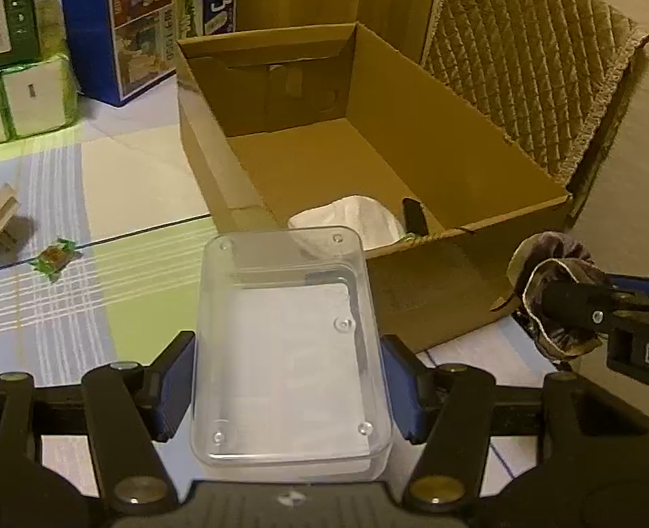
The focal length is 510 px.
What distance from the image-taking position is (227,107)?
0.536 metres

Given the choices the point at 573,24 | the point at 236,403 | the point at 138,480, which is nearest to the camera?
the point at 138,480

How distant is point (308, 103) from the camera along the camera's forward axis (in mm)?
578

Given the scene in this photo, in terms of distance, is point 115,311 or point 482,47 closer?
point 115,311

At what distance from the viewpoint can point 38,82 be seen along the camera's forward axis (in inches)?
19.45

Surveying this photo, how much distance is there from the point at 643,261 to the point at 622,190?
0.421ft

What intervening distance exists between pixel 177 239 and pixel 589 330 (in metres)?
0.361

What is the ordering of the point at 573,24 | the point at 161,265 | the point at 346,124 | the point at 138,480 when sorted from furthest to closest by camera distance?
the point at 573,24
the point at 346,124
the point at 161,265
the point at 138,480

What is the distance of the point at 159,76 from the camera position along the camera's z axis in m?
0.641

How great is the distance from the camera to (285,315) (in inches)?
5.89

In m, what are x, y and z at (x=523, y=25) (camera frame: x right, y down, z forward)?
(0.349, -0.399, 0.753)

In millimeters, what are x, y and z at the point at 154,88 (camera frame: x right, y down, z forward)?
(-232, -239, 637)

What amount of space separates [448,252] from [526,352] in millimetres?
158

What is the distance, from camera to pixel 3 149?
510 millimetres

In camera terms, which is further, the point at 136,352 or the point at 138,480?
the point at 136,352

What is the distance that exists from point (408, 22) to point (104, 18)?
699mm

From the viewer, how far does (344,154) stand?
57.1 cm

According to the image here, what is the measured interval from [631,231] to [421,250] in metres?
0.677

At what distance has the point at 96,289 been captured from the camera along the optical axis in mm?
398

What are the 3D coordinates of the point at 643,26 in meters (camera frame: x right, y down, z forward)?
(0.507, -0.353, 0.611)

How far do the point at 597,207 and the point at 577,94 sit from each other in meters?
0.224

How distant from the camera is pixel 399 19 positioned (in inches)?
38.68

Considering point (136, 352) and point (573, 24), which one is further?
point (573, 24)
